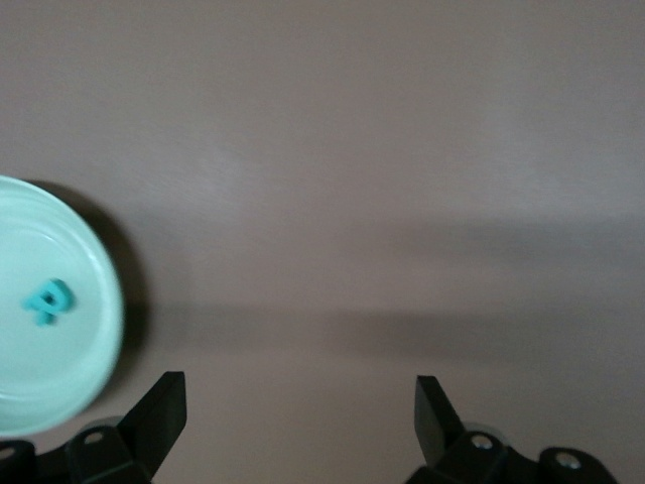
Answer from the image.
Where would you grab the green plate at (60, 404), its left or right side, to pull it in toward the middle of the image? -> right
Is the gripper's left side, from the camera's view, the side facing the teal letter at (46, 300)? -> yes
